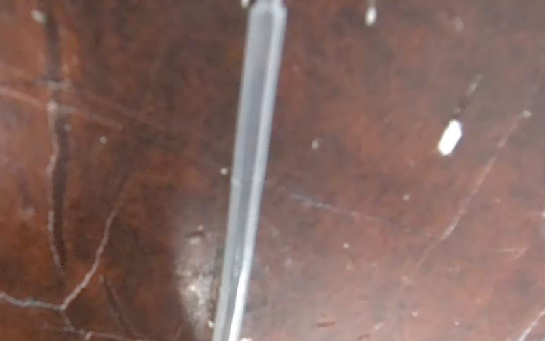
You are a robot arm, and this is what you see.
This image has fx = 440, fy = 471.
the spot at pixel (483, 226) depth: 9.8 centimeters
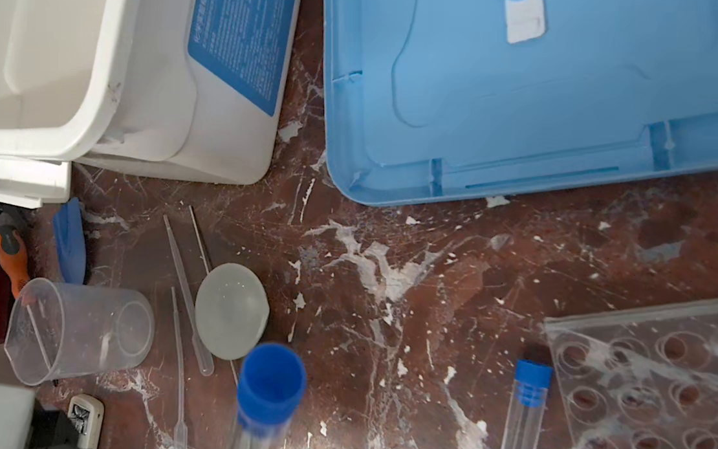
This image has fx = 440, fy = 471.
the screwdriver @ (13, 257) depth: 43.6 centimeters
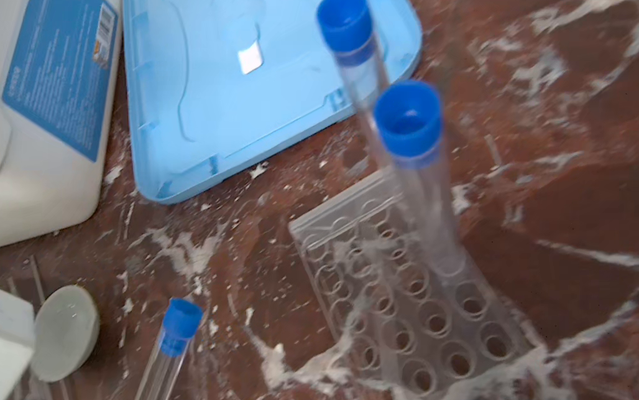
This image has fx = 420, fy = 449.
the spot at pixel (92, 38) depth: 38.3 centimeters
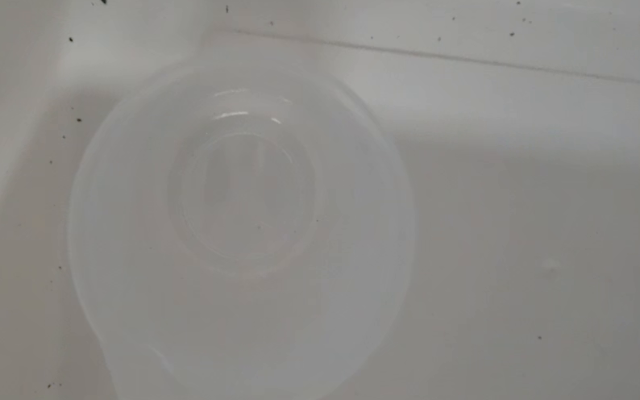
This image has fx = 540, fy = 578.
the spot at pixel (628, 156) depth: 22.4 centimeters
